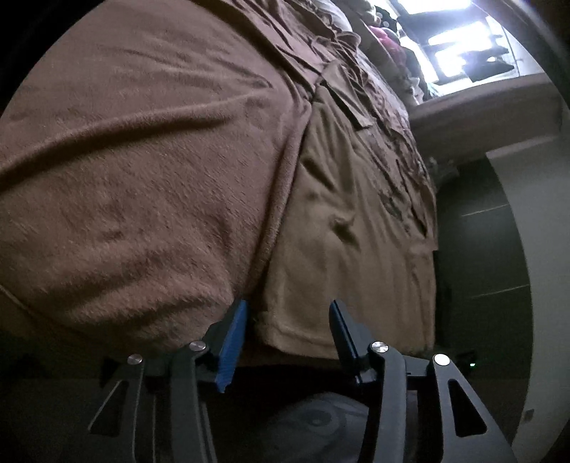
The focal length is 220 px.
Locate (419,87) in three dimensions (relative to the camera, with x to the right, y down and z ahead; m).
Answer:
(1.184, -1.406, 1.280)

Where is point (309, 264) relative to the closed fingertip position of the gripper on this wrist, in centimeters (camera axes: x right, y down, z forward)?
(1.8, -2.2, 2.9)

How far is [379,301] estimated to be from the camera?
239mm

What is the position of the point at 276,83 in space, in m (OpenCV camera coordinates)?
(-0.010, -0.184, 0.198)

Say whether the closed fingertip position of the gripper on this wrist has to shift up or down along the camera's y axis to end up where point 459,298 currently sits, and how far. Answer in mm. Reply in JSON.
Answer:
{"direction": "down", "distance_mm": 372}

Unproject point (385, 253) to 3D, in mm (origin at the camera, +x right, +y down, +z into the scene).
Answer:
(141, 10, 286)

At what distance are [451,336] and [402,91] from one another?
193.1 centimetres

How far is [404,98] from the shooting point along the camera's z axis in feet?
4.19

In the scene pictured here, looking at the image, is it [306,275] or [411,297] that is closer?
[306,275]

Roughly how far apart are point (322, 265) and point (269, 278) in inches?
2.29

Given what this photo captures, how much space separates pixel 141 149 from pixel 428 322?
59.7 cm

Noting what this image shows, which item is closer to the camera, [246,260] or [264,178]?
[246,260]

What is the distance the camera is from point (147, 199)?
0.290ft

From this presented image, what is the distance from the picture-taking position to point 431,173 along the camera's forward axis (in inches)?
59.04

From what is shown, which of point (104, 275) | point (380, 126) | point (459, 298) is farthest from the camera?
point (459, 298)

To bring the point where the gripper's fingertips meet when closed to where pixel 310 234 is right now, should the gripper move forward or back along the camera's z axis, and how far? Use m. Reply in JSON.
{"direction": "forward", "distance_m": 0.039}

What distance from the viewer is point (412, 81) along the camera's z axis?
1.16 metres

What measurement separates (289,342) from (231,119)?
0.520ft

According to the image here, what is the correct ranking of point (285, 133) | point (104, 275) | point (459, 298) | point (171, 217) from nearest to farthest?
point (104, 275)
point (171, 217)
point (285, 133)
point (459, 298)

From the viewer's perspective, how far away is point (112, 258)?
7.1 cm

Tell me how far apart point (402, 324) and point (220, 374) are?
312 millimetres

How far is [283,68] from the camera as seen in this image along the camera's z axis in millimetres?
219

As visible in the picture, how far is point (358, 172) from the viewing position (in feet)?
0.92

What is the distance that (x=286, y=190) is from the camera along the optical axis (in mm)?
160

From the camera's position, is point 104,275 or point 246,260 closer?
point 104,275

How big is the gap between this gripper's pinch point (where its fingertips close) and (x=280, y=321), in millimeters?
12

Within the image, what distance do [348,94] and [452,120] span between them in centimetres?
166.8
